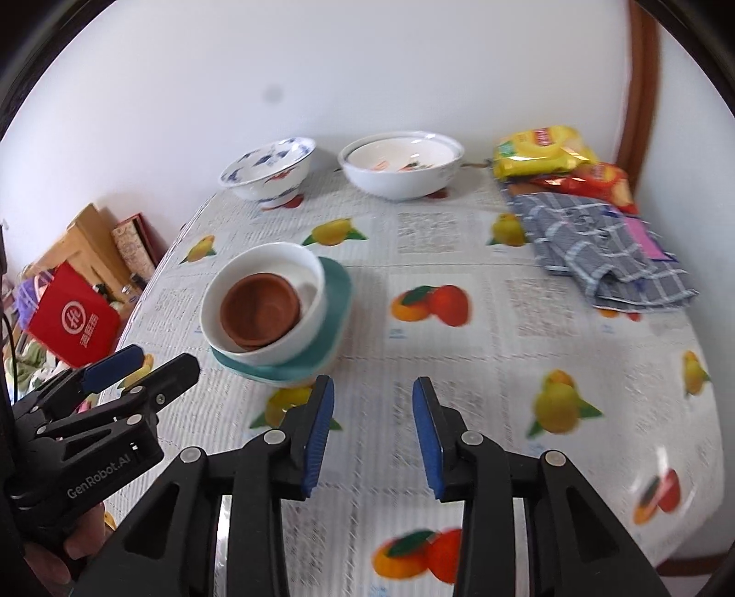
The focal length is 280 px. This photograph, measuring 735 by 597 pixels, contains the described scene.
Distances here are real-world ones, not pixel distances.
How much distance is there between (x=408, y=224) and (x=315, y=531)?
0.37 m

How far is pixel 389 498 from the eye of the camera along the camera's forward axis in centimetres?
18.7

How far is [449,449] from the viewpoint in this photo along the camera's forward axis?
74 mm

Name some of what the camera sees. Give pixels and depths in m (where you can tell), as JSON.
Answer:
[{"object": "brown saucers", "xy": [259, 310], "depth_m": 0.243}, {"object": "blue-patterned bowl", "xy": [266, 171]}, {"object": "wide white bowl", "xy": [400, 168]}]

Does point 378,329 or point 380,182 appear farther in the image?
point 380,182

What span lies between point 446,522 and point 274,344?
199 millimetres

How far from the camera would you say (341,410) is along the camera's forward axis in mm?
237

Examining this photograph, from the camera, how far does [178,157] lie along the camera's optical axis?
48.1 cm

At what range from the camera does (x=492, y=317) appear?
0.27 m

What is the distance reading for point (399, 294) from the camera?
0.30 meters

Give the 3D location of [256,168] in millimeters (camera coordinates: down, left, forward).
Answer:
(-289, 234, 477)

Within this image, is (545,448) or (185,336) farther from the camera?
(185,336)

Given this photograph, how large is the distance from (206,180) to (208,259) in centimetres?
30.9

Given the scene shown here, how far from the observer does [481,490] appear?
5.6 centimetres

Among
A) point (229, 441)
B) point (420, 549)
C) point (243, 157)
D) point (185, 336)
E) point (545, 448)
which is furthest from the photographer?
point (243, 157)

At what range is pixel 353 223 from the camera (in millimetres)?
378

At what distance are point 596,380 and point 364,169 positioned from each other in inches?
18.23

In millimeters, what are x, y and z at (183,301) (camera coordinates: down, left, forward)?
(-17, 279, 348)
